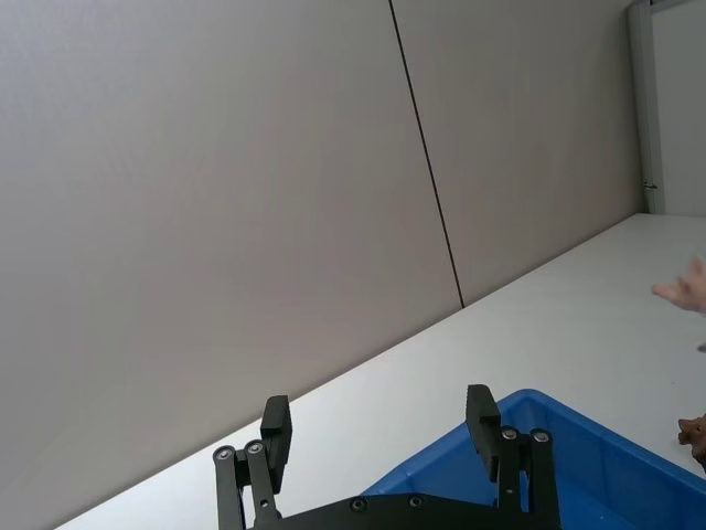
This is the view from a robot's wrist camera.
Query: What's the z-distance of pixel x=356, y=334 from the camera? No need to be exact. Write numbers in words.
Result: Twenty-three inches.
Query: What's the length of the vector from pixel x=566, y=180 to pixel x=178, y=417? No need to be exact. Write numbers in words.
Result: Twenty-six inches.
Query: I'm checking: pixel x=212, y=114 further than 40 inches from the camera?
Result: No.
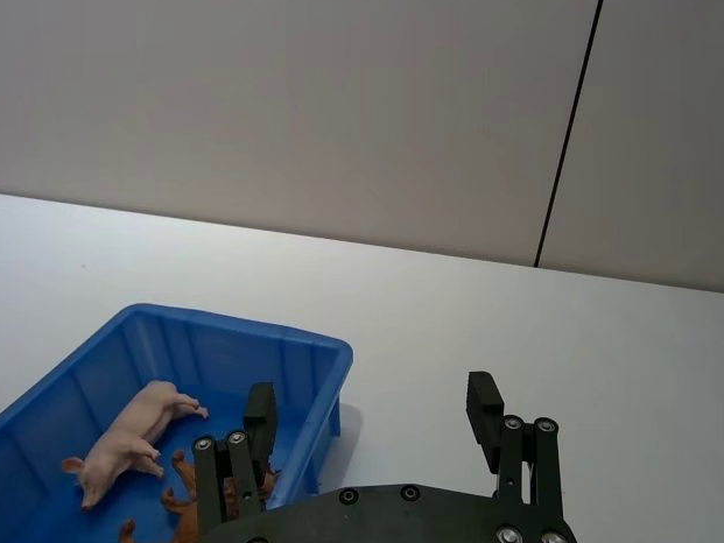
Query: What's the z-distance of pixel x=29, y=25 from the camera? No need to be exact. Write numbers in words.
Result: Twenty-one inches.
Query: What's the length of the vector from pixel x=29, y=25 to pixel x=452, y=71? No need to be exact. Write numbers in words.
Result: Nineteen inches.
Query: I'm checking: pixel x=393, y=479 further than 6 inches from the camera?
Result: Yes.
